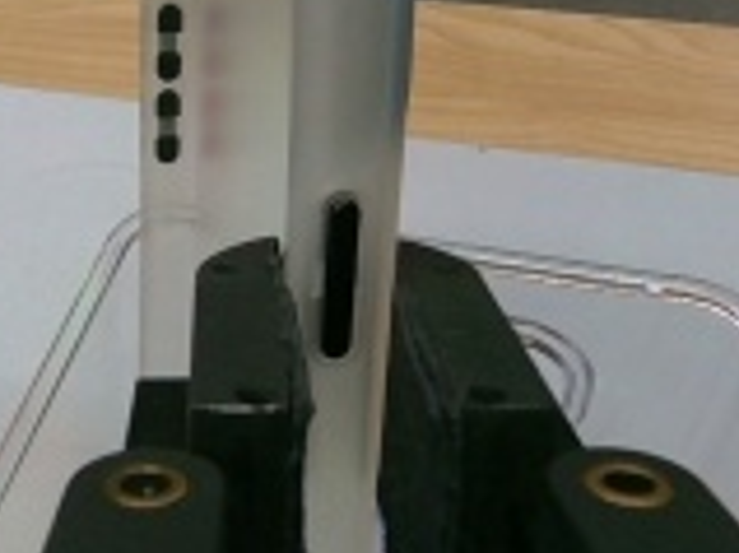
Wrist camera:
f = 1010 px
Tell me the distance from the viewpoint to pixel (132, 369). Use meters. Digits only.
0.231
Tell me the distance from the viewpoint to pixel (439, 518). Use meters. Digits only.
0.080
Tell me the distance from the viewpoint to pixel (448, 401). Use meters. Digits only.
0.079
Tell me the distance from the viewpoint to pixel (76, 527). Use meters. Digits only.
0.065
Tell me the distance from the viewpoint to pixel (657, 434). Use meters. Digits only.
0.221
